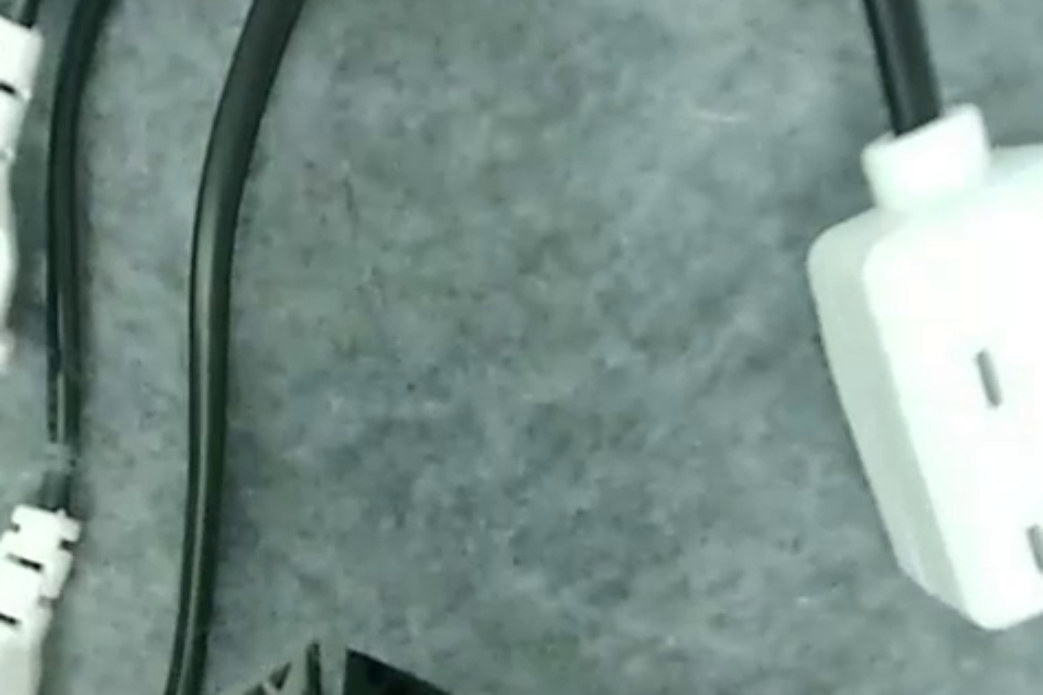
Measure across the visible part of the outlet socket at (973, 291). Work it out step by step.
Physical size ≈ 5.3 cm
Endpoints: (973, 108), (973, 621)
Size in pixels = 621 − 108 = 513 px
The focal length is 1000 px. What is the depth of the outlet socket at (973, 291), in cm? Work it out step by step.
Depth = focal length × physical size ÷ size in pixels = 1000 × 5.3 ÷ 513 = 10.3 cm
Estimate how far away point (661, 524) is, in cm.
11.8
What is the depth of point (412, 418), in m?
0.116
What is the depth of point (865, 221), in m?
0.106
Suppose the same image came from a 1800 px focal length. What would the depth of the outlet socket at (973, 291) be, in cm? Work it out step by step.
Depth = focal length × physical size ÷ size in pixels = 1800 × 5.3 ÷ 513 = 18.6 cm
